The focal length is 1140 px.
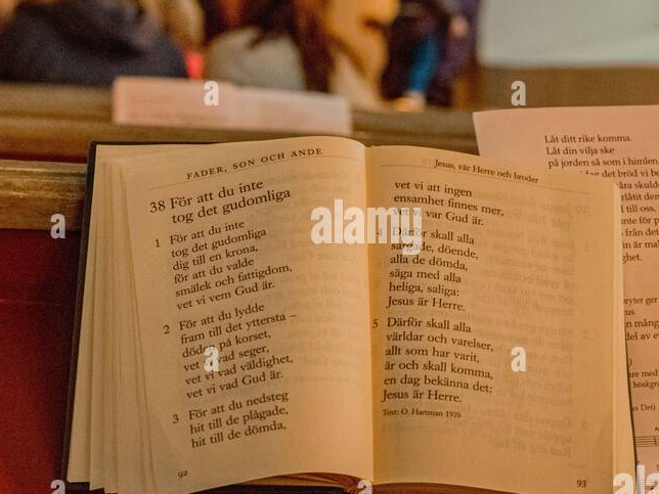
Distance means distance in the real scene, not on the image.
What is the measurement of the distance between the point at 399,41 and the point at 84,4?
255 cm

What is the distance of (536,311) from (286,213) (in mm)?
206

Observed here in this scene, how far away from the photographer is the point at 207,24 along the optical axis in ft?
29.1

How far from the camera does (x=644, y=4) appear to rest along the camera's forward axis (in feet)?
18.0

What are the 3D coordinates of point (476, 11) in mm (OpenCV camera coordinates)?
(820, -1311, 6363)

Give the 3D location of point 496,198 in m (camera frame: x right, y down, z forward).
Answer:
(0.13, -0.04, 0.89)

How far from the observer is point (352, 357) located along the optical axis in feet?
2.69

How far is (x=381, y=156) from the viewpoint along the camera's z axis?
89 centimetres

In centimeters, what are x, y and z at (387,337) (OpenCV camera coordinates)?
(4, 7, 84)

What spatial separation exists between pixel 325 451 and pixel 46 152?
674mm

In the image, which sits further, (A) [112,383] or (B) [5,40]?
(B) [5,40]

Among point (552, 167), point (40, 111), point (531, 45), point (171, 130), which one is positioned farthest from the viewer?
point (531, 45)

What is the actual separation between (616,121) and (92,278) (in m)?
0.48

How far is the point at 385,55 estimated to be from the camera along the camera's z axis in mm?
6773

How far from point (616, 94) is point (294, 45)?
8.17ft

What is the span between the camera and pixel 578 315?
874 millimetres

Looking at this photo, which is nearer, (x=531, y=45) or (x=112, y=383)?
(x=112, y=383)

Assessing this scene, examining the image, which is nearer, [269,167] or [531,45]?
[269,167]

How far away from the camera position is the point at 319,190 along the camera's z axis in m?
0.85

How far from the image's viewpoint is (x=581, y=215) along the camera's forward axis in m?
0.90

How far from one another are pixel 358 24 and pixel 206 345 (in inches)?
294

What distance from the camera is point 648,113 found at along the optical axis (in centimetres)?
101

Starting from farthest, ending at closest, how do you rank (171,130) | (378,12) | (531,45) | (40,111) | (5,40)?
1. (378,12)
2. (531,45)
3. (5,40)
4. (40,111)
5. (171,130)
